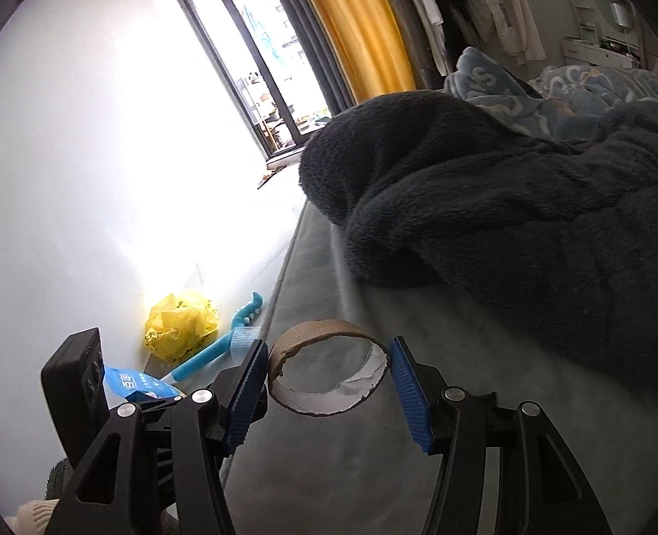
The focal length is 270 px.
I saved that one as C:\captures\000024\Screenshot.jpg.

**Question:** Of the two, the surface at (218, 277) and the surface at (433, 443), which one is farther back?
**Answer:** surface at (218, 277)

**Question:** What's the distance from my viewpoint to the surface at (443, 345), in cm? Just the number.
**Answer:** 22.7

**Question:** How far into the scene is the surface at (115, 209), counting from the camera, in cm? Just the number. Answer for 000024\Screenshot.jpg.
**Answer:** 88.8

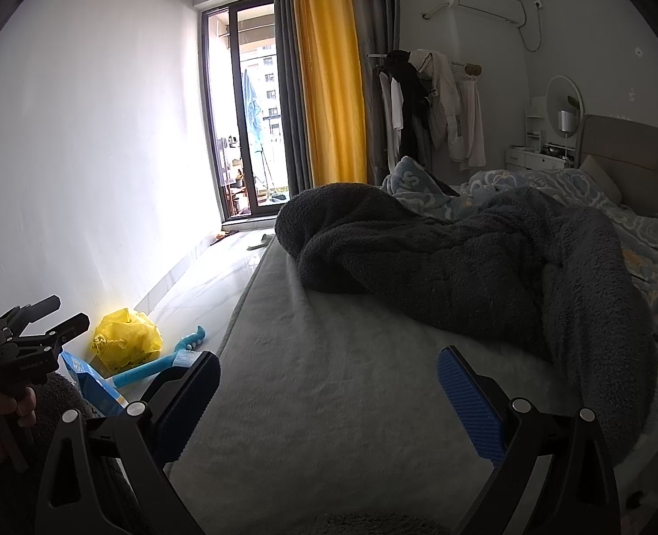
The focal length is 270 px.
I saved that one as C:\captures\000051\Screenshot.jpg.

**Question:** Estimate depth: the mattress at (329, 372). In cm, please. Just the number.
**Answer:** 30.8

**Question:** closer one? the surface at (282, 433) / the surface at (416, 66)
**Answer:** surface at (282, 433)

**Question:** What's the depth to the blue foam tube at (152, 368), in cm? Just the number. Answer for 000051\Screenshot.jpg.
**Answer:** 82.7

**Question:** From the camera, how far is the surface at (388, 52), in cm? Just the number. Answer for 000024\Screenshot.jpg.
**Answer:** 130.1

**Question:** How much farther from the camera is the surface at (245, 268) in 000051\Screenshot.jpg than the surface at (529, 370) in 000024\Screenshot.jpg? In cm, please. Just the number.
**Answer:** 149.6

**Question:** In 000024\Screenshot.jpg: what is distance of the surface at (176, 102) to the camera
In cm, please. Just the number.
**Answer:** 126.2

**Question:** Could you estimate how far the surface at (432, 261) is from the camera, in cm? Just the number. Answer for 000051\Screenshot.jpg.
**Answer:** 41.1

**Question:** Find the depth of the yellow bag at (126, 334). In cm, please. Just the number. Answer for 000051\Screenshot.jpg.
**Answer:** 86.5

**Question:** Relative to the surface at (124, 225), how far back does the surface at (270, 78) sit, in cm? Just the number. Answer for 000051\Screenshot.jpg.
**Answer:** 85.0

